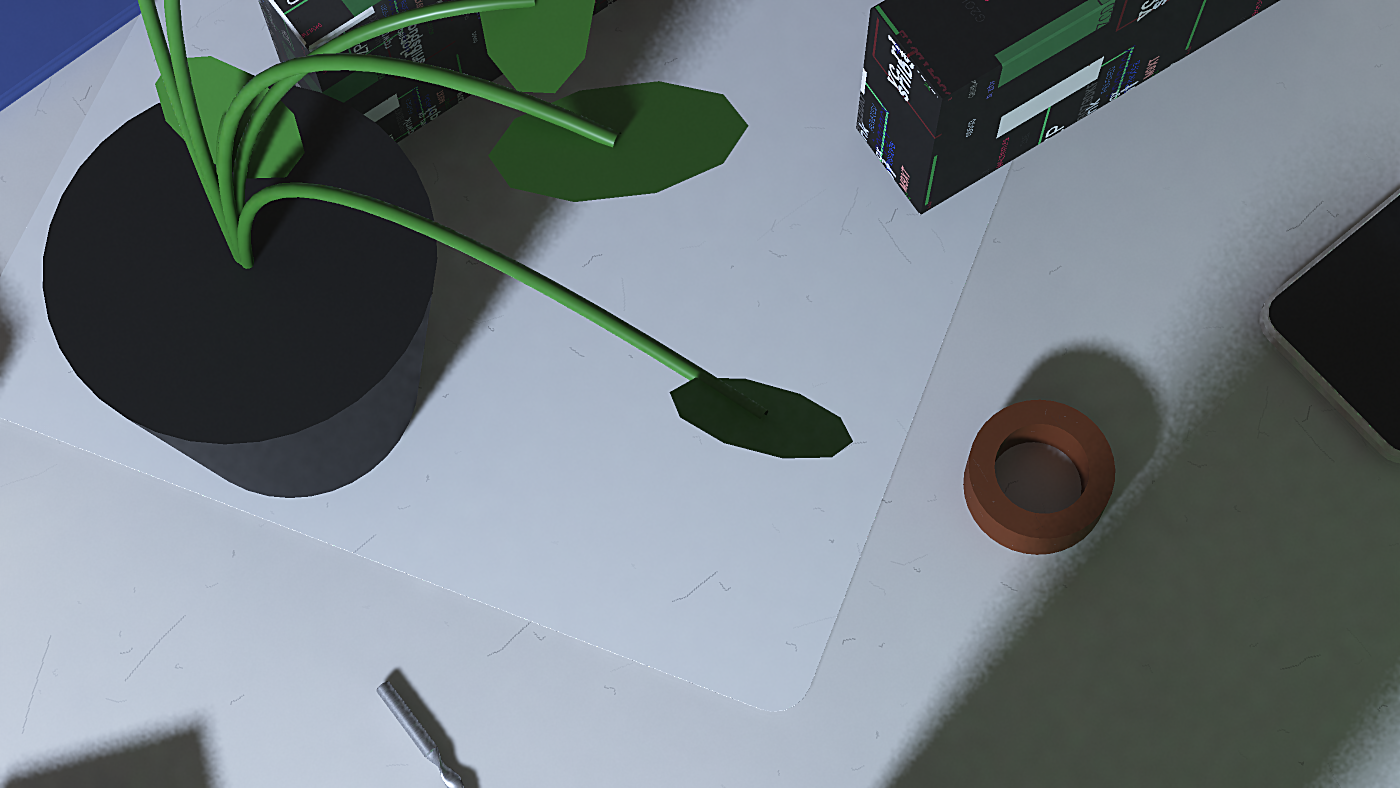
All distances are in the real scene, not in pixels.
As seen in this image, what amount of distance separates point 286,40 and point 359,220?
0.099 metres

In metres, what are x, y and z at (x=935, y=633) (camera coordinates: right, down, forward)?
(0.080, 0.081, 0.820)

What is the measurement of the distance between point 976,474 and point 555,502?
0.474ft

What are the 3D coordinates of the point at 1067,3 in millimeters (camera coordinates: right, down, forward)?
(121, -129, 801)

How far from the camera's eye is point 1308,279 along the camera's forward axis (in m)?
0.855

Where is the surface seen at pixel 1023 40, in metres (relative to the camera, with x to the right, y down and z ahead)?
(0.106, -0.116, 0.796)

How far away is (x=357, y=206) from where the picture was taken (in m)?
0.615

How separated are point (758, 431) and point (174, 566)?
0.342 m

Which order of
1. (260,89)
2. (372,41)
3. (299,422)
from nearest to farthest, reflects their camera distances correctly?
(260,89) → (299,422) → (372,41)

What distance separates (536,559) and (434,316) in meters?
0.098

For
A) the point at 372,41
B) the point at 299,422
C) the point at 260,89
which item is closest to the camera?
the point at 260,89

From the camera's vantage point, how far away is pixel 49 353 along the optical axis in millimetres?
856

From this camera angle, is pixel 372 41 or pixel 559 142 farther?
pixel 372 41

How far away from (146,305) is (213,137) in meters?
0.064

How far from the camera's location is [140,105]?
89.0 centimetres

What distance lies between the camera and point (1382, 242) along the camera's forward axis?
2.819ft

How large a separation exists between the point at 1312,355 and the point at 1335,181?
7.3 centimetres

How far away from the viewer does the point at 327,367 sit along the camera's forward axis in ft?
2.415

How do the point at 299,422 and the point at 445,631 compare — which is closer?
the point at 299,422

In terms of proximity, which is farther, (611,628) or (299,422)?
(611,628)

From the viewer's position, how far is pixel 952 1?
2.629ft

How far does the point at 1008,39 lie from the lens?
2.612 ft

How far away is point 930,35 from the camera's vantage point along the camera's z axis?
0.797 m
